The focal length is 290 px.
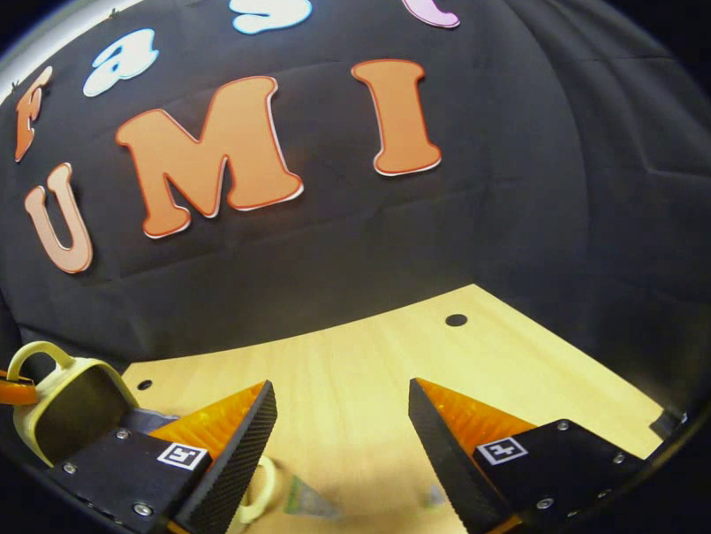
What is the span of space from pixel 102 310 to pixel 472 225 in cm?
103.0

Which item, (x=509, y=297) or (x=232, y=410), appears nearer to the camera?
(x=232, y=410)

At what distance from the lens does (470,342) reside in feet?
1.781

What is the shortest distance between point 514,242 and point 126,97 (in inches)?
41.67

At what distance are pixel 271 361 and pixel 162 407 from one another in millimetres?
302

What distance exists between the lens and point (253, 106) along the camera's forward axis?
44.1 cm

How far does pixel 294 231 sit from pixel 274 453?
1.589 feet

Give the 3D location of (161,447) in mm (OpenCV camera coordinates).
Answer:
(-63, 70, 60)

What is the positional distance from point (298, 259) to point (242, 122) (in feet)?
1.154

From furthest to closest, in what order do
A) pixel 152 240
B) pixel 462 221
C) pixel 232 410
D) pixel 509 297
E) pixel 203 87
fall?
pixel 509 297, pixel 462 221, pixel 152 240, pixel 203 87, pixel 232 410

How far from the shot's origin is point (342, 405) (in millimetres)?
445

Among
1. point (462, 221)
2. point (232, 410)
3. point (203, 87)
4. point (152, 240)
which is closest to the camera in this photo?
point (232, 410)

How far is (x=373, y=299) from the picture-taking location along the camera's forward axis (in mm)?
727

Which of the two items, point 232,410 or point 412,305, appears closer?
point 232,410

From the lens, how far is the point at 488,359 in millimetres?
476

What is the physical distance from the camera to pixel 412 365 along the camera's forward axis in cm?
51.9

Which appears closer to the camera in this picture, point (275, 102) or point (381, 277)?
point (275, 102)

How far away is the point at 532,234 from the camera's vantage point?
2.273 feet

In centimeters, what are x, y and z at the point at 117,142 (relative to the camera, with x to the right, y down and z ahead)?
(-48.6, -29.2, 37.9)

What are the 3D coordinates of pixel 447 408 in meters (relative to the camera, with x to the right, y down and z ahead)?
(0.044, 0.074, 0.113)

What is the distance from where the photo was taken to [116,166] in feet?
1.320

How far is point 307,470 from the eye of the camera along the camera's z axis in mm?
308

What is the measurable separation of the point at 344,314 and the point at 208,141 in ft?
1.830
